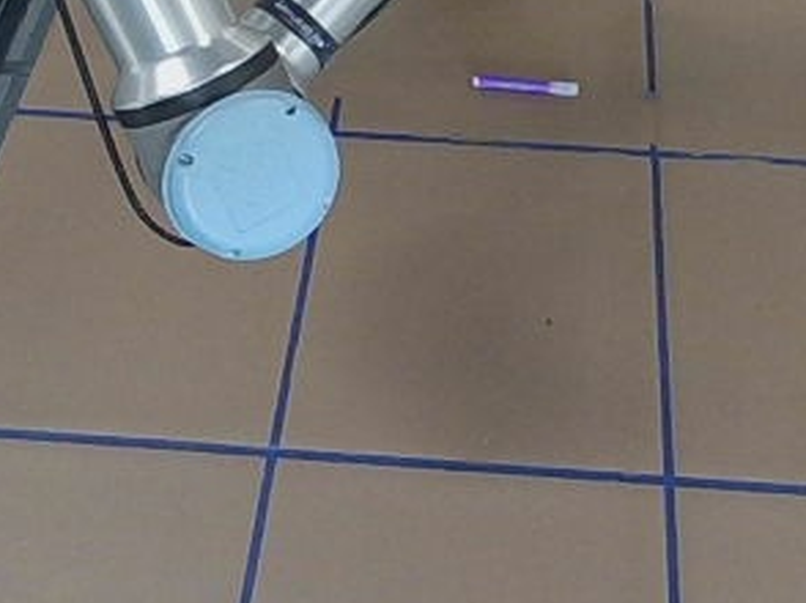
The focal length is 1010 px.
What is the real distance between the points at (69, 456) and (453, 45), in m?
0.68
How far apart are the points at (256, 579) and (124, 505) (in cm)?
15.3
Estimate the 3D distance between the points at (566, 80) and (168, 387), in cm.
60.7
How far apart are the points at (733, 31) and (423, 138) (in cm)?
44.9
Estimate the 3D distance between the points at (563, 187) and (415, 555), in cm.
45.5
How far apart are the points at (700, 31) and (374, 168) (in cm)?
48.2
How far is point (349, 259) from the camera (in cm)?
115.2
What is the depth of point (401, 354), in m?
1.09
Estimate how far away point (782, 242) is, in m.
1.17
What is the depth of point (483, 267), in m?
1.15
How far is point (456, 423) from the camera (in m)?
1.04
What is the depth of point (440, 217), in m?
1.18
